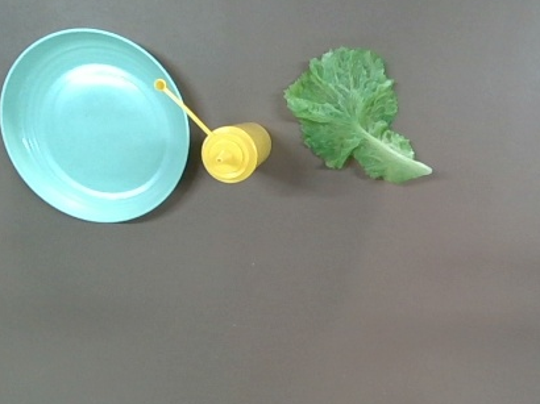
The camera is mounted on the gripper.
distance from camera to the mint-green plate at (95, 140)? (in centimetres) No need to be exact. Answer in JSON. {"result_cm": 56}
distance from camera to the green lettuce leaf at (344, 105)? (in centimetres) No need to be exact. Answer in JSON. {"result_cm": 54}
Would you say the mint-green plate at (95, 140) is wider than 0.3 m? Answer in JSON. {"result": false}
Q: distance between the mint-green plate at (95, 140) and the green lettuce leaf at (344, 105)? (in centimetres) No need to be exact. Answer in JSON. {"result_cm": 28}
